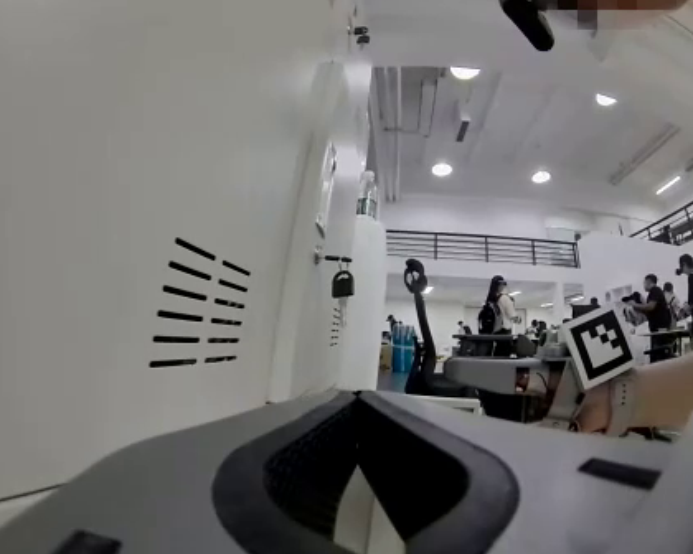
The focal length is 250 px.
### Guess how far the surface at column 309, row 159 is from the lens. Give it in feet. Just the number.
0.8

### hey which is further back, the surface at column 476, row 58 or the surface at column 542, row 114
surface at column 542, row 114

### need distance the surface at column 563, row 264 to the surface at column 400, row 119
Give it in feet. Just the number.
19.9

